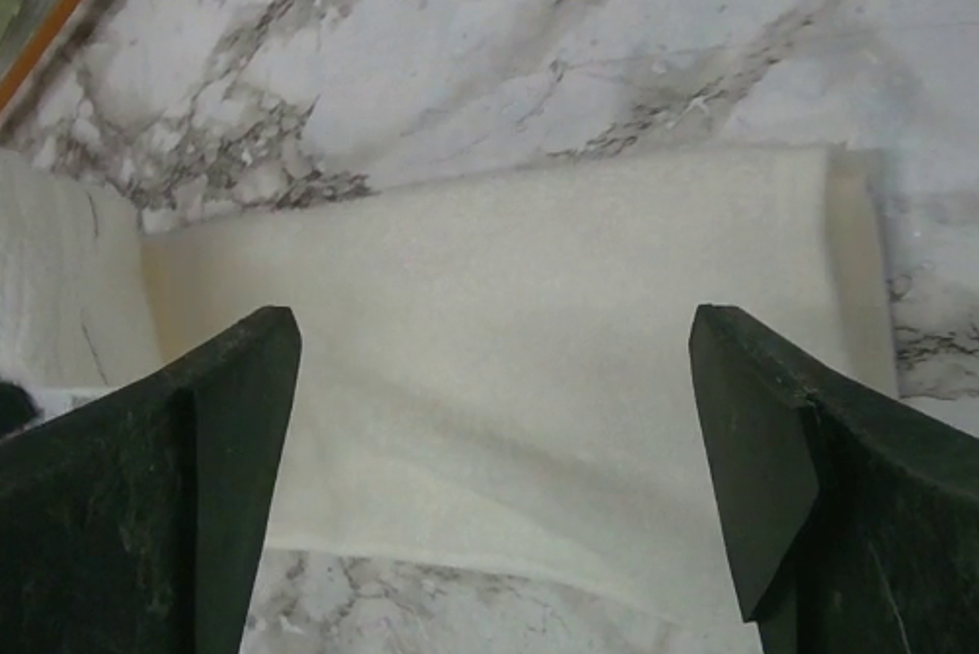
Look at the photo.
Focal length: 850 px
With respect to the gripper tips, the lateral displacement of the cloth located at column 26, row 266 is 15.7 centimeters left.
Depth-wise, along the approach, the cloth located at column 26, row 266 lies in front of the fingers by 8.3 centimeters.
